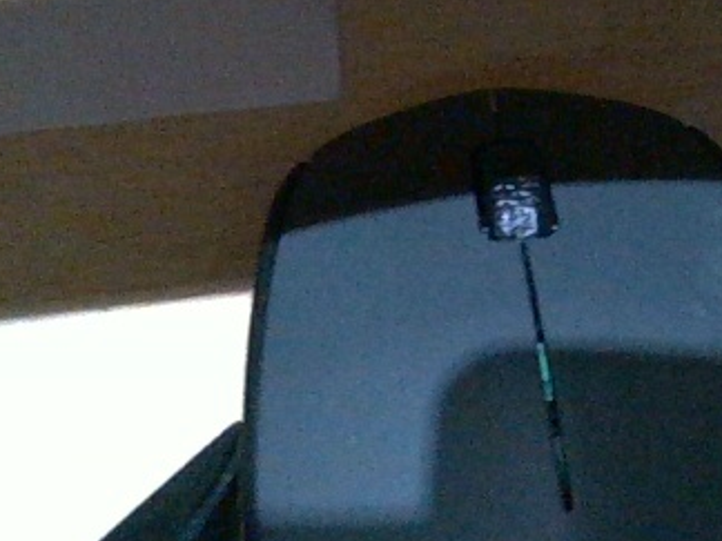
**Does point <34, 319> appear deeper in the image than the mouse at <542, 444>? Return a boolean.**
True

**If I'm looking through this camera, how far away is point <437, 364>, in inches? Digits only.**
3.4

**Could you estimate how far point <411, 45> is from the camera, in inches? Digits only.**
5.1

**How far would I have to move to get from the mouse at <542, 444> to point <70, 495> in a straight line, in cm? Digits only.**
6.1

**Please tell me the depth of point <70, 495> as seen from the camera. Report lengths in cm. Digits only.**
11.2

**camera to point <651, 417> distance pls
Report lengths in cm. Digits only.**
8.0

